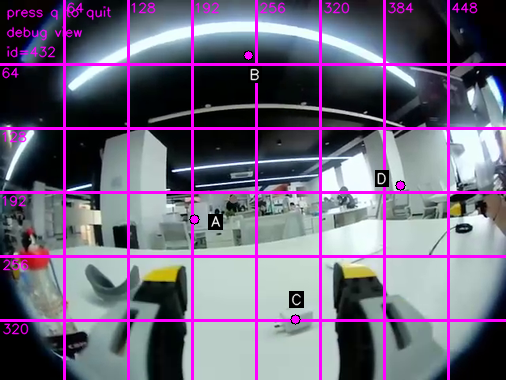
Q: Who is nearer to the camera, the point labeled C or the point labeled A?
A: It's the point labeled C.
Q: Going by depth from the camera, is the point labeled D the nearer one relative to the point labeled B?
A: no
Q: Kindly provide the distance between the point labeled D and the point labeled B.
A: Around 465 cm, point to point.
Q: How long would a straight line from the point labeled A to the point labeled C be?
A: The distance is about 236 cm.
